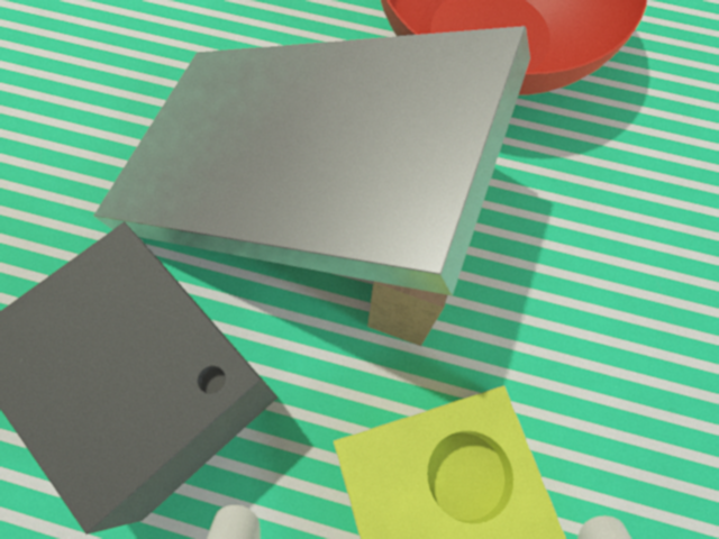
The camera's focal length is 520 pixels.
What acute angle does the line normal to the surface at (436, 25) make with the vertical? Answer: 2°
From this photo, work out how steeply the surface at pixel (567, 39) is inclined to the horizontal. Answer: 30°
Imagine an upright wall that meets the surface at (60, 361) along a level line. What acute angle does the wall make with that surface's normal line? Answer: 0°
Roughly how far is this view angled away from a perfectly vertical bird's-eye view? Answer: 21°
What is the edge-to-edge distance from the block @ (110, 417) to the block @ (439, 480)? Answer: 3.9 cm
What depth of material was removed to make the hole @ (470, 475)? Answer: 1.6 cm
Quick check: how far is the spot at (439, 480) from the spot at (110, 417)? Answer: 15.8 cm
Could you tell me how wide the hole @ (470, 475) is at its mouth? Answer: 4.1 cm
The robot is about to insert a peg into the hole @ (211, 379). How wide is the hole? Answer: 1.2 cm
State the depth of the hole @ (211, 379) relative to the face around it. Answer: 0.8 cm
